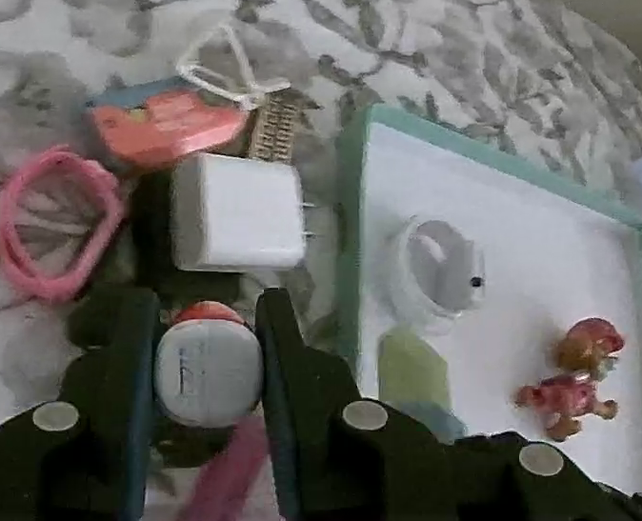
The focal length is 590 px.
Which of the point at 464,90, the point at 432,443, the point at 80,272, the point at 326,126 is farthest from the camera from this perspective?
the point at 464,90

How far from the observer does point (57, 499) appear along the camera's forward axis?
0.070 m

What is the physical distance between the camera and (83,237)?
0.229 m

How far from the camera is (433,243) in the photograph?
0.325 meters

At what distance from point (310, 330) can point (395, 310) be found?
48mm

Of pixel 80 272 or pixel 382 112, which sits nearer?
pixel 80 272

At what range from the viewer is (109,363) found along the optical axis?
0.095 m

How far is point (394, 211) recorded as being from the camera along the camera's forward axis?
1.048 feet

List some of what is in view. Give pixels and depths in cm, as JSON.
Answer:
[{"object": "white clip", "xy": [223, 70], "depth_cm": 29.6}, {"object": "small red-and-white glue bottle", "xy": [209, 371], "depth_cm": 10.6}]

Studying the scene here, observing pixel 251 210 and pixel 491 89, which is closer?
pixel 251 210

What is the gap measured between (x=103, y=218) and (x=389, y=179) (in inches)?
6.31

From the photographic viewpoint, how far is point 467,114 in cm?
39.0

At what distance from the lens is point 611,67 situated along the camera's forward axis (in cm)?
57.2

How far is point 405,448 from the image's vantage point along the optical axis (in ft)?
0.265

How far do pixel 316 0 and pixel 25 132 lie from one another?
211mm

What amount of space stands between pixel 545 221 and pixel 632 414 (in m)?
0.162

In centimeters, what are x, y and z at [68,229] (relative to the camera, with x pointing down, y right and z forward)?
(-1.1, -10.4, 22.7)

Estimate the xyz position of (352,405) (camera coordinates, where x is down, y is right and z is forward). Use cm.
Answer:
(2.2, 0.5, 8.8)
